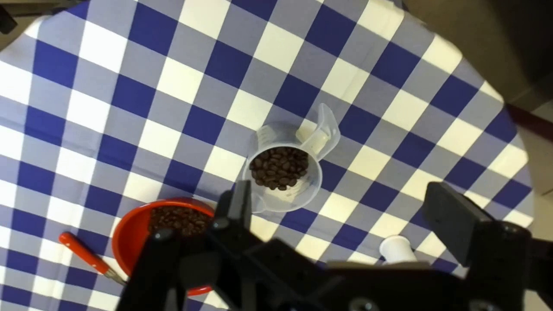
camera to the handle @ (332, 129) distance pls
38 cm
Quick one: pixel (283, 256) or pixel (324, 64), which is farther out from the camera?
Pixel (324, 64)
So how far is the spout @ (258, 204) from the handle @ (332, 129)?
13 cm
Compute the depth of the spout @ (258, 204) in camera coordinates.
40 cm
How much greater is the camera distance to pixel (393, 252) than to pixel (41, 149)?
8 cm
